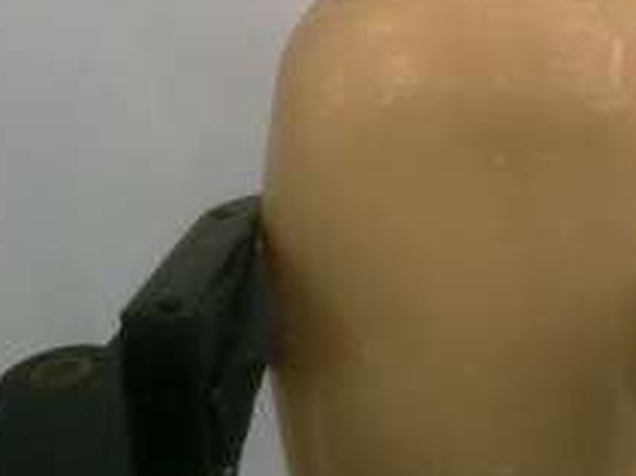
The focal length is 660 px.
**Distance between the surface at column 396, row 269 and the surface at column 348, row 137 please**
1.7 cm

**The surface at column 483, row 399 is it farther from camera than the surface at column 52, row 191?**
no

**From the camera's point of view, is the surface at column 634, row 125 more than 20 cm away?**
no

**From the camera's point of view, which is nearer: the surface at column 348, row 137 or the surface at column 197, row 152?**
the surface at column 348, row 137

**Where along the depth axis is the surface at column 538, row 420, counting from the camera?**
8.0 cm

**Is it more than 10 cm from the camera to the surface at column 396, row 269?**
no

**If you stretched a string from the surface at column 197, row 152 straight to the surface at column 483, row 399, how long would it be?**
12.6 cm

